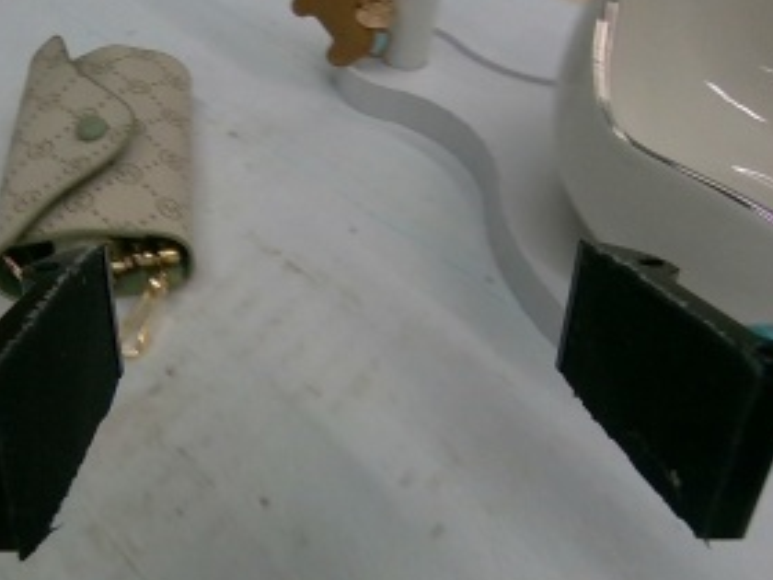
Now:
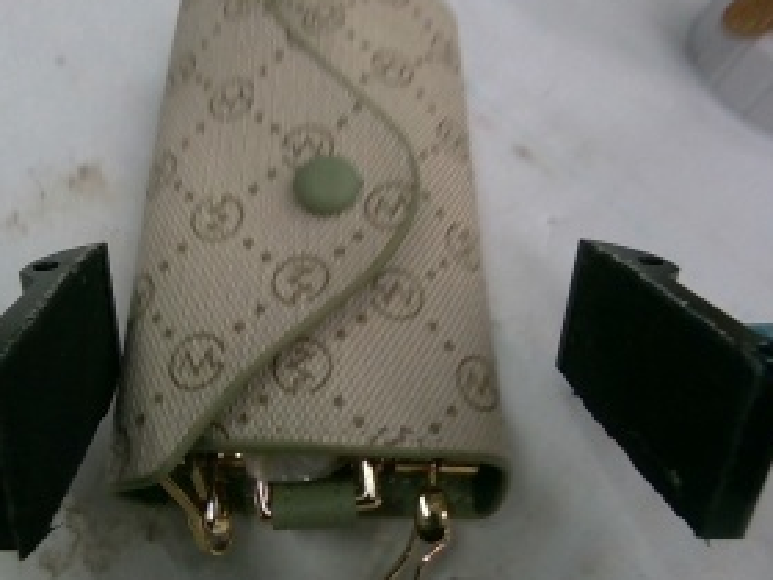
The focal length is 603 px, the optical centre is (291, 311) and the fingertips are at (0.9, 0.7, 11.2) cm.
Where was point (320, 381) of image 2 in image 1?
[87, 206]
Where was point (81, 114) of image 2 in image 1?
out of view
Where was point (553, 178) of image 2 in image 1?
[248, 144]
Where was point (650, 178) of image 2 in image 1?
[302, 140]
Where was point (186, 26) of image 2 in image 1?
[29, 78]
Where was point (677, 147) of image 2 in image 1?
[319, 125]
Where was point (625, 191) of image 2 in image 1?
[287, 147]
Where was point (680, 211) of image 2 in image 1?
[316, 153]
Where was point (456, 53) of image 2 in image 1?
[185, 84]
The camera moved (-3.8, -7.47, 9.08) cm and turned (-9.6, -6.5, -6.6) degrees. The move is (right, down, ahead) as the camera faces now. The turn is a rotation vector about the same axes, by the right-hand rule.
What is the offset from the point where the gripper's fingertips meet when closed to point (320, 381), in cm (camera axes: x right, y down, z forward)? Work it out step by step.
In image 1: (87, 206)
Lens distortion: small
Without the rotation = (87, 206) rotated by (9.6, 6.5, 6.6) degrees = (172, 83)
Shift in y = 83 - 381 = -298 px
Pixels from centre = 83 - 311 = -228 px
Depth = (focal length * move down - pixels from centre * move ahead) / shift = (603 * (-7.47) - (-228) * 9.08) / (-298) = (-4504.41 - (-2070.24)) / (-298) = -2434.17 / (-298) = 8.2 cm
Right of the camera = (x - centre x) * depth / focal length = (320 - 291) * 8.2 / 603 = 0.4 cm
Down from the camera = (y - centre y) * depth / focal length = (381 - 311) * 8.2 / 603 = 1.0 cm
From the fingertips = (right, down, depth) - fingertips = (0.4, 1.0, 8.2) - (0.9, 0.7, 11.2) = (-0.5, 0.3, -3.0) cm
Between the fingers? maybe
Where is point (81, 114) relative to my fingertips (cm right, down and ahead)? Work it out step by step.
In image 1: out of view, so can't triangulate
Depth ≈ 14.1 cm
Right of the camera = (x - centre x) * depth / focal length = (81 - 291) * 14.1 / 603 = -4.9 cm
Down from the camera = (y - centre y) * depth / focal length = (114 - 311) * 14.1 / 603 = -4.6 cm
From the fingertips = (right, down, depth) - fingertips = (-4.9, -4.6, 14.1) - (0.9, 0.7, 11.2) = (-5.8, -5.3, 2.9) cm
Between the fingers? no
